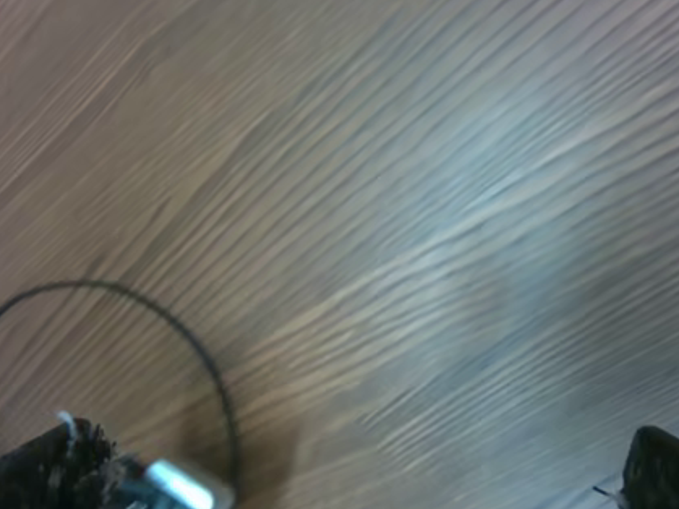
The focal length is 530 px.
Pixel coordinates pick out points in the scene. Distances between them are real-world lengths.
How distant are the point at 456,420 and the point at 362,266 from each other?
10.7 cm

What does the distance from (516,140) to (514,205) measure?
0.036 metres

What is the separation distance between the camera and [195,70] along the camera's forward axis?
14.23 inches

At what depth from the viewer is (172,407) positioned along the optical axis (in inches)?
14.89

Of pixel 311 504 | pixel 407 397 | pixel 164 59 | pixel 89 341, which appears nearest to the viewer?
pixel 407 397

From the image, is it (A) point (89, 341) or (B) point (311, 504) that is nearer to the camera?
(B) point (311, 504)

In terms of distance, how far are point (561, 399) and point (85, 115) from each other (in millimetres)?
378

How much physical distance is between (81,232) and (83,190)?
0.031m

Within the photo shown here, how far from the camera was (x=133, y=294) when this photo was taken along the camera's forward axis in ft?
1.271

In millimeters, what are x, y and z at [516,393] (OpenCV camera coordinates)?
(100, 78, 290)

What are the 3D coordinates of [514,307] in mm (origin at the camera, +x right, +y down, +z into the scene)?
(98, 29, 289)

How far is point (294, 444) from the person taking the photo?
34.4 centimetres

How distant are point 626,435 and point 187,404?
0.917 ft

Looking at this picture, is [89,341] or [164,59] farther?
[89,341]

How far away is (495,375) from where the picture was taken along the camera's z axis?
0.294 metres

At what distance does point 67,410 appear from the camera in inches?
16.35

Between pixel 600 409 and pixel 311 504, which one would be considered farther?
pixel 311 504

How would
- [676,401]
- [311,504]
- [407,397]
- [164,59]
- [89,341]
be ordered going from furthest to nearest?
[89,341], [164,59], [311,504], [407,397], [676,401]

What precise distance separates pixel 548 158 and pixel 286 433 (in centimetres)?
23.5

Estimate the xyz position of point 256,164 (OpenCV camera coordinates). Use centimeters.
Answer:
(-5.3, -5.8, 34.6)

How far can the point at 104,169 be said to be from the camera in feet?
1.291

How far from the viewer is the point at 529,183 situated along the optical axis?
284 mm

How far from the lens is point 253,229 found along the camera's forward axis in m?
0.349
